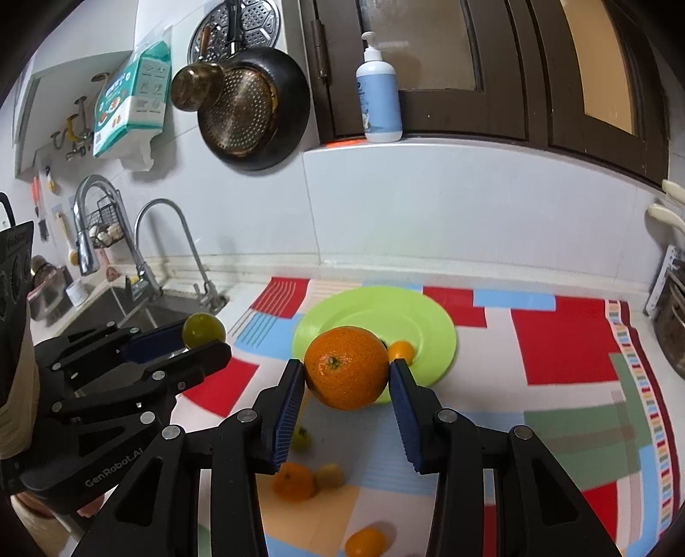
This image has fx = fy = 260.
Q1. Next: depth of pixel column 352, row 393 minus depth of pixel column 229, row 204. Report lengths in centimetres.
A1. -35.8 cm.

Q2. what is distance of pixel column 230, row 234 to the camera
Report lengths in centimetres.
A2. 51.0 cm.

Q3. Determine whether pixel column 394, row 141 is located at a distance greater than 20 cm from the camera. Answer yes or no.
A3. Yes.

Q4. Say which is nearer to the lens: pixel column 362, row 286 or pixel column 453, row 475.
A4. Pixel column 453, row 475.

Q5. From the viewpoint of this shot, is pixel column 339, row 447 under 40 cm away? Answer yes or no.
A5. Yes.

